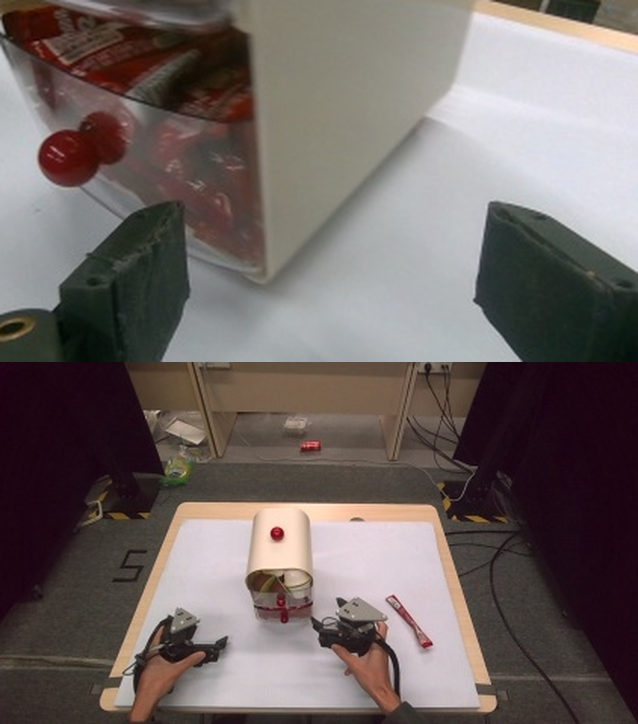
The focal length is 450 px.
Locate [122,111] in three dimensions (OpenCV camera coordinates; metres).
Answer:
(-0.058, -0.020, 0.130)

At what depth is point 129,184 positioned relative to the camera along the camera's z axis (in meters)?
0.14

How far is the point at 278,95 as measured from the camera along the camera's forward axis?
105 millimetres

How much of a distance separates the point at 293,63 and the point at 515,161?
159mm

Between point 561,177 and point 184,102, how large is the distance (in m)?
0.18

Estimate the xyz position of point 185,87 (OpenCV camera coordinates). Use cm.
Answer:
(-4.7, -3.3, 15.7)

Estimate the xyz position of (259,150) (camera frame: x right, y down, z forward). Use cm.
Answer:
(-1.4, -0.7, 10.8)

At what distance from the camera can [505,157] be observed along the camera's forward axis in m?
0.23

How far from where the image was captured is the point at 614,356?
69 mm

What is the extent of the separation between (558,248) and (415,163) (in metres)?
0.15

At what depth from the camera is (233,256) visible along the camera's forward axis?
0.14 metres

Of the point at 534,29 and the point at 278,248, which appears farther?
the point at 534,29

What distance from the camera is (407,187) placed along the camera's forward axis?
0.685 ft

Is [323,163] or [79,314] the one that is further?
[323,163]

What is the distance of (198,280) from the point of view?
0.17 meters

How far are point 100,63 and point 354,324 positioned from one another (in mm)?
129

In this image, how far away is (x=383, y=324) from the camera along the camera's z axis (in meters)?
0.16

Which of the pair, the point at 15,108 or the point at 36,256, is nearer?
the point at 36,256

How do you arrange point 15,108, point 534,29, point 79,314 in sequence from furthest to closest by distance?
point 534,29 → point 15,108 → point 79,314

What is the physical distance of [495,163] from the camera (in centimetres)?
22.5

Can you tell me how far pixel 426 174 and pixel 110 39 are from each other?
0.485 feet

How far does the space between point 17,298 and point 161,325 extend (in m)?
0.12

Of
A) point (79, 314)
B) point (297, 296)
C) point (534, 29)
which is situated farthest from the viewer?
point (534, 29)
